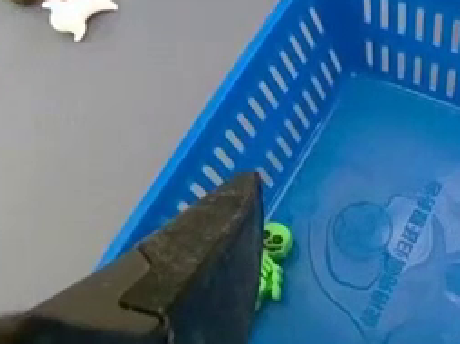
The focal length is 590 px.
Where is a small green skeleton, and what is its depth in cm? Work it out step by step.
Position in the image: (277, 236)
Edge pixels: (272, 299), (279, 223)
Apparent size = sqrt((279 - 272)**2 + (299 - 223)**2) = 76 px
Actual size ~ 2.6 cm
Distance = focal length * actual size / apparent size = 590 * 2.6 / 76 = 20.2 cm
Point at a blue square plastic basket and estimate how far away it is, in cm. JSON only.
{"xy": [412, 82], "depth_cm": 24.0}
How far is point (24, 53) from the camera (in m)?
0.299
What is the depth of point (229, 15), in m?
0.287
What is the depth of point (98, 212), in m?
0.244
